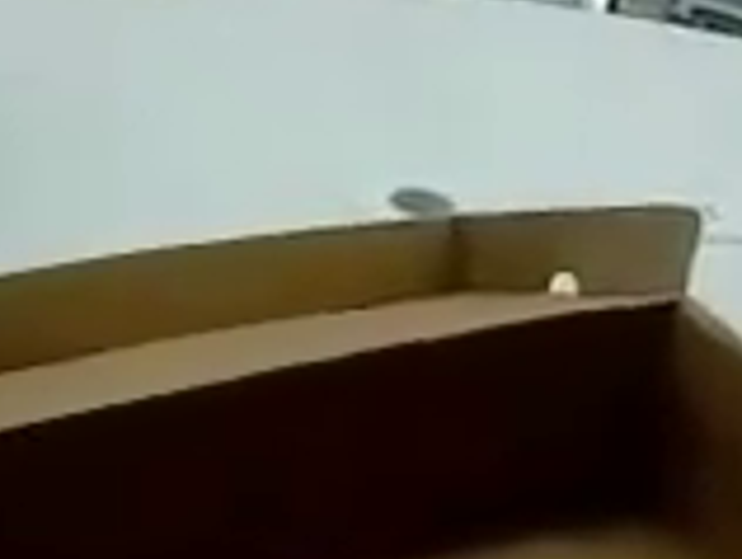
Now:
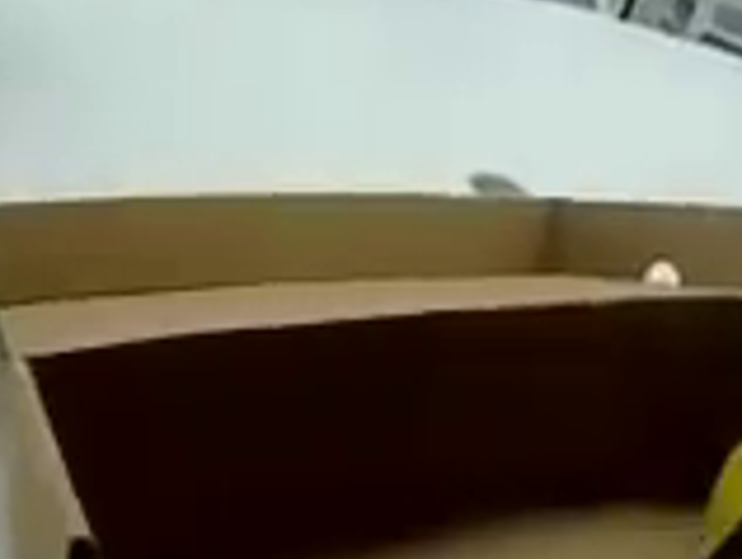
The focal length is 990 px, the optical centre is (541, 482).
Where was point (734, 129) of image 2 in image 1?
[703, 106]
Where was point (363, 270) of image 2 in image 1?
[265, 312]
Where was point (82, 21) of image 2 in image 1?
[17, 77]
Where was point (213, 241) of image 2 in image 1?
[107, 304]
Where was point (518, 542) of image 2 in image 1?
out of view
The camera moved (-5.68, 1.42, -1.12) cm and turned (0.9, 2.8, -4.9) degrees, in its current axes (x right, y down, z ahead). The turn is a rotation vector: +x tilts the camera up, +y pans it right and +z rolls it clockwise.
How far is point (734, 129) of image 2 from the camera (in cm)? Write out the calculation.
In image 1: (703, 106)
Lens distortion: too large to triangulate
Depth by eye ≈ 89.3 cm
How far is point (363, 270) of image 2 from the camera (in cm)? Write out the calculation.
In image 1: (265, 312)
Lens distortion: too large to triangulate
Depth by eye ≈ 42.3 cm
